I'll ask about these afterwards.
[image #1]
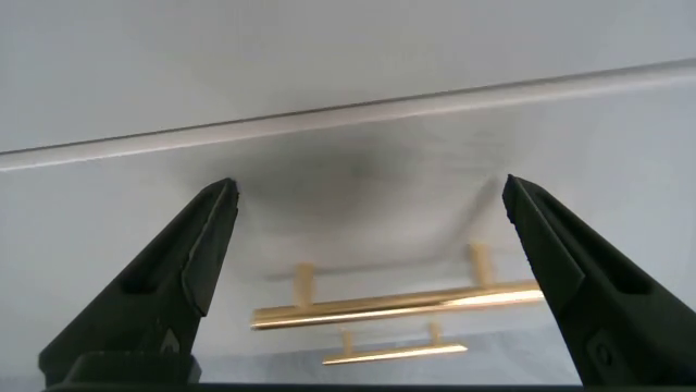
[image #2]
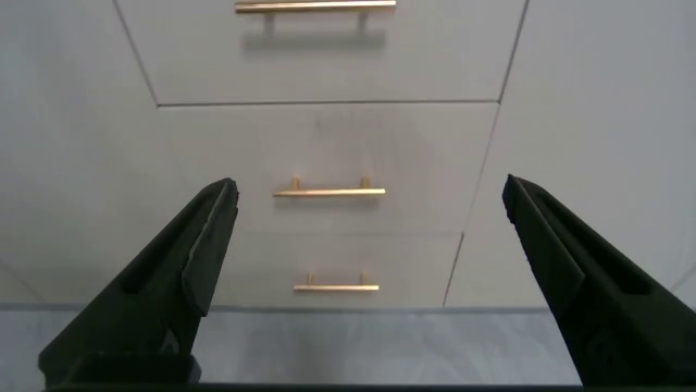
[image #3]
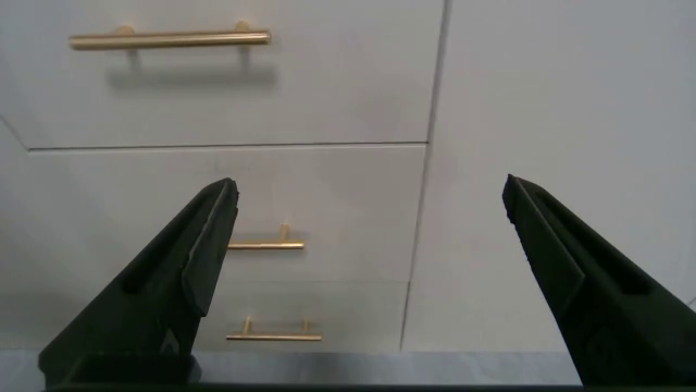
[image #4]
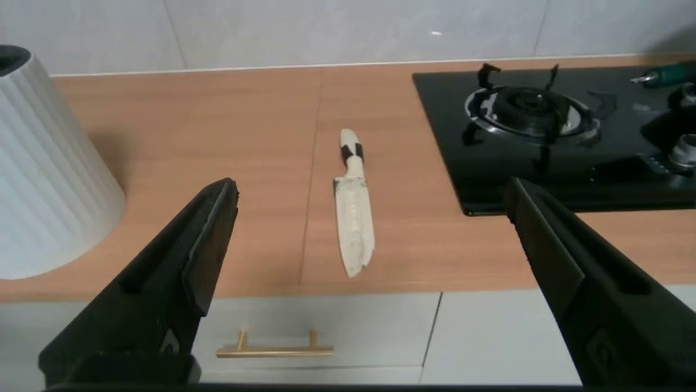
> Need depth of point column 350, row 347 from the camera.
428 mm
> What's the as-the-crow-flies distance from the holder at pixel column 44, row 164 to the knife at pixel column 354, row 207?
314 mm
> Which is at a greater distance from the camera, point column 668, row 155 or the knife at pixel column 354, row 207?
point column 668, row 155
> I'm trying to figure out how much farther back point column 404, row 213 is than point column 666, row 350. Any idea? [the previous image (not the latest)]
366 mm
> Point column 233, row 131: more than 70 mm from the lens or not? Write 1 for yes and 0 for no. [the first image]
1
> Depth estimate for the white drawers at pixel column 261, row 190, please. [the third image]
402 mm
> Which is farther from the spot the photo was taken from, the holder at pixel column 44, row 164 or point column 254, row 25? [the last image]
point column 254, row 25
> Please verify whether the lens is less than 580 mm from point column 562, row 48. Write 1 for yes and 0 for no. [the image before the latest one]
1
